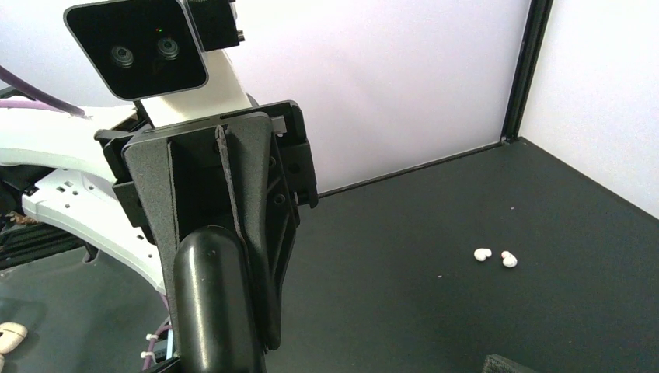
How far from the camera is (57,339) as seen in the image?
1.749 ft

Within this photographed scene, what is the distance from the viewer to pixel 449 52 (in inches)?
27.48

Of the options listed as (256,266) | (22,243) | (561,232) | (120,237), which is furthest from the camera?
(22,243)

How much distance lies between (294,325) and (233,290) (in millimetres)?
433

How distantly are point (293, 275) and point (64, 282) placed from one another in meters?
0.443

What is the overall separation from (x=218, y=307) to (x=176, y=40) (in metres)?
0.104

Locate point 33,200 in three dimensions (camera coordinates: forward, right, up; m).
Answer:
(0.316, -0.278, -0.012)

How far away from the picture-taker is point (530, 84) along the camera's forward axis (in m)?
0.782

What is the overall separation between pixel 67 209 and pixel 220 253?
1.011 feet

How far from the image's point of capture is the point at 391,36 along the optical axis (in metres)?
0.642

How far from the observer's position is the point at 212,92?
0.175 m

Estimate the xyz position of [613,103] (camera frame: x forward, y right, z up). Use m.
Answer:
(0.614, 0.531, 0.155)

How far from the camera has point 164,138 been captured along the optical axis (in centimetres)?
15.6

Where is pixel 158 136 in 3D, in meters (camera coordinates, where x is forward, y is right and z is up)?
(0.159, -0.079, 0.024)

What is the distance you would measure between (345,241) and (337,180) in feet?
0.659

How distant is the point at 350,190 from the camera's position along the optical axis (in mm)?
748

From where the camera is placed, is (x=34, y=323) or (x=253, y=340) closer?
(x=253, y=340)

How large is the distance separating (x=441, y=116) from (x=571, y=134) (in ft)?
0.892

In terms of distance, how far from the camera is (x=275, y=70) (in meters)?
0.615

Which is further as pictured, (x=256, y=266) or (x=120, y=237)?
(x=120, y=237)

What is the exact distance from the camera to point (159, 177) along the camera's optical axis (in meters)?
0.146

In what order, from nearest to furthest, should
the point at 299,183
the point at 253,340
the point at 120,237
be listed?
the point at 253,340
the point at 299,183
the point at 120,237
